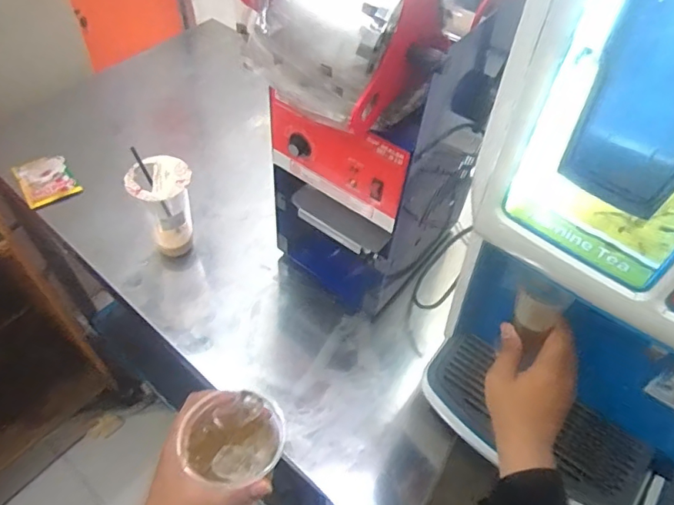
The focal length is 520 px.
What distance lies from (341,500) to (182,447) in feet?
0.864

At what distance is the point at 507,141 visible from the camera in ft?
1.184

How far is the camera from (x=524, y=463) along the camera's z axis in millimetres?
481

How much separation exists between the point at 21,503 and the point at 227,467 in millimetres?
1244

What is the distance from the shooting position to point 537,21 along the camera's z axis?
0.987 ft

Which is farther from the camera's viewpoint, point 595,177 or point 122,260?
point 122,260

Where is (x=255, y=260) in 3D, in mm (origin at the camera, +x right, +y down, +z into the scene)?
(-135, 14, 842)

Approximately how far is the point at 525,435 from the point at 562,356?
0.081 meters

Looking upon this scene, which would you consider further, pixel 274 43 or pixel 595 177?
pixel 274 43

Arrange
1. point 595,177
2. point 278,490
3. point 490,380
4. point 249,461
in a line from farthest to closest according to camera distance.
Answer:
point 278,490, point 490,380, point 249,461, point 595,177

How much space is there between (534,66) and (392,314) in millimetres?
526

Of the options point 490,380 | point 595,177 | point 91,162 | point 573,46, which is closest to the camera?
point 573,46

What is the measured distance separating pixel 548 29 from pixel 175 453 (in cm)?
41.0

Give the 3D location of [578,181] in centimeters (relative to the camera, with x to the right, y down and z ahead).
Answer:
(15.5, -4.6, 34.1)

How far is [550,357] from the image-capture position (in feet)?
1.614

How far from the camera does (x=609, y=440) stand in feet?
2.015

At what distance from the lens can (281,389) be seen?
2.310 feet

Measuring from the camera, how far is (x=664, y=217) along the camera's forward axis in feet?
1.036

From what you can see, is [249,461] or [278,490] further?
[278,490]

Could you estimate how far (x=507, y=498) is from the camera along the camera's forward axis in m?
0.491

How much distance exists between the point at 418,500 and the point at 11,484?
1.161m

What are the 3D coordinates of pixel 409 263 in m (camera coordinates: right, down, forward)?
(0.111, 0.017, 0.809)

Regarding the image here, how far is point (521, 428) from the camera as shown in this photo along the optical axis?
0.490 m
